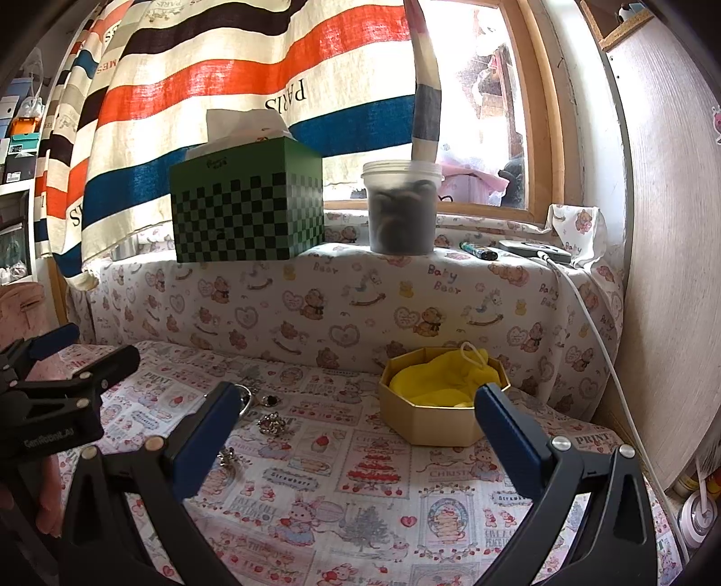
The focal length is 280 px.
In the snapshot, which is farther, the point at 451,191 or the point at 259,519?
the point at 451,191

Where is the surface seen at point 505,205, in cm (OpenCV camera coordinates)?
(27.5, -18.6, 44.2)

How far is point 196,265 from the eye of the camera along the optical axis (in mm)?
332

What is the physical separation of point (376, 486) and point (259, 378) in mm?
202

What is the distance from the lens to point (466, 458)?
18.8 centimetres

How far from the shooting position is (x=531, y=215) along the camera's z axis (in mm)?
380

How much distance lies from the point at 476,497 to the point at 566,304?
0.733 feet

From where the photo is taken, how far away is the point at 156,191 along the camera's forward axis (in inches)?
12.17

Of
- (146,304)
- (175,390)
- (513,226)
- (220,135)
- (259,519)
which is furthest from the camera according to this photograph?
(146,304)

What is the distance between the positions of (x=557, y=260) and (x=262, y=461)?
1.261ft

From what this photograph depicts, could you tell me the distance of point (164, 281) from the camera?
0.35 m

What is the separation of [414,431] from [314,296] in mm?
184

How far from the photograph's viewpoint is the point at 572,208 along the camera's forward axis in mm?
285

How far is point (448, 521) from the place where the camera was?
13.7 cm

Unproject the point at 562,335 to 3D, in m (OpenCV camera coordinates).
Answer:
(0.231, 0.035, 0.250)

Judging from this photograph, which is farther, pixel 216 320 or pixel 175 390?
pixel 216 320

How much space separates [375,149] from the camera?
0.32 metres

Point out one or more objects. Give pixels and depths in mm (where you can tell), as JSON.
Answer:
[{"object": "box", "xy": [432, 419], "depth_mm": 200}, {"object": "white cable", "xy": [594, 333]}]
